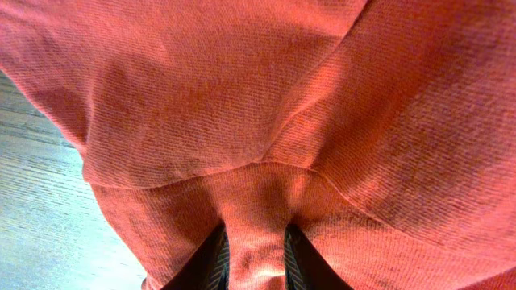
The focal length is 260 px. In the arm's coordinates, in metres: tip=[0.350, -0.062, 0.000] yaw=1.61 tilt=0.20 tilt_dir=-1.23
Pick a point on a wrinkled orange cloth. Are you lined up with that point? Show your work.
Wrinkled orange cloth: at (262, 113)
Going straight down, the gripper lands at: (256, 238)
Error right in the image ≈ 0.002 m
Error up in the image ≈ 0.049 m
Image right, in the arm's axes = (cos(yaw), sin(yaw)) = (cos(1.61), sin(1.61)) = (-0.039, 0.999)
Image up, in the arm's axes = (-sin(yaw), cos(yaw)) = (-0.999, -0.039)
Move = error right × image right + error up × image up = 0.002 × (-0.039, 0.999) + 0.049 × (-0.999, -0.039) = (-0.049, 0.000) m
Target = tip + move = (0.350, -0.062) + (-0.049, 0.000) = (0.301, -0.062) m
Distance to move = √((-0.049)² + 0.000²) = 0.049 m
Lined up (within 0.02 m)? 0.049 ≥ 0.02, so no
